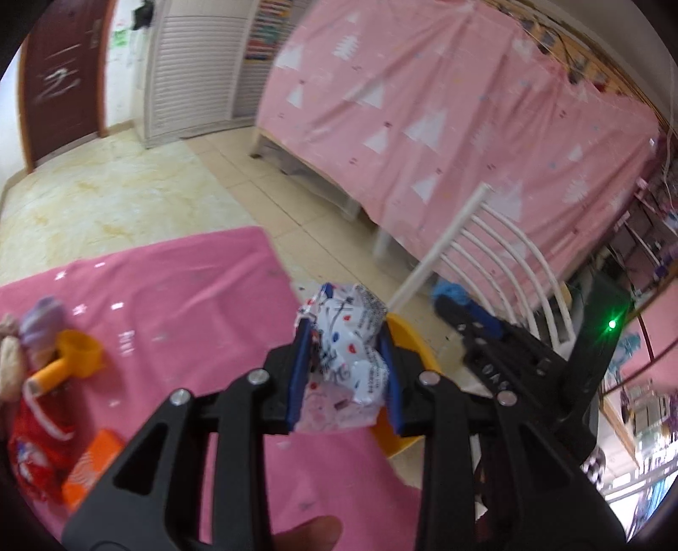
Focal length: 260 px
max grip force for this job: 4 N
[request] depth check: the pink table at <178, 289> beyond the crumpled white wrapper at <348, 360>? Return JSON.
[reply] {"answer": true}
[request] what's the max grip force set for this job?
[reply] the max grip force is set to 4 N.
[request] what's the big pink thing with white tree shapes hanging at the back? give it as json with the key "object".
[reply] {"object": "fabric sheet"}
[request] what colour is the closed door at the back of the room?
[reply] dark reddish brown
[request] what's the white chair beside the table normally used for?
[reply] it's for sitting on.
